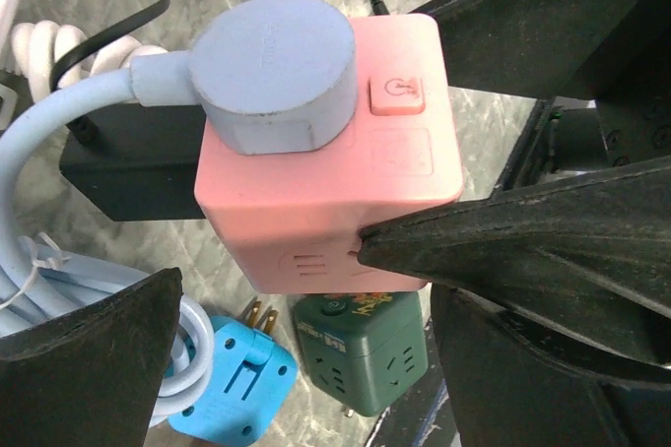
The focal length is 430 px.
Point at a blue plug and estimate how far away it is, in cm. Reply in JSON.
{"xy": [229, 417], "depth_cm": 21.5}
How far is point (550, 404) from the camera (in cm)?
7.0
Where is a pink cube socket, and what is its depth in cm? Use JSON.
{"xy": [290, 204], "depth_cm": 8.9}
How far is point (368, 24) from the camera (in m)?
0.109
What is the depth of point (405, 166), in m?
0.090
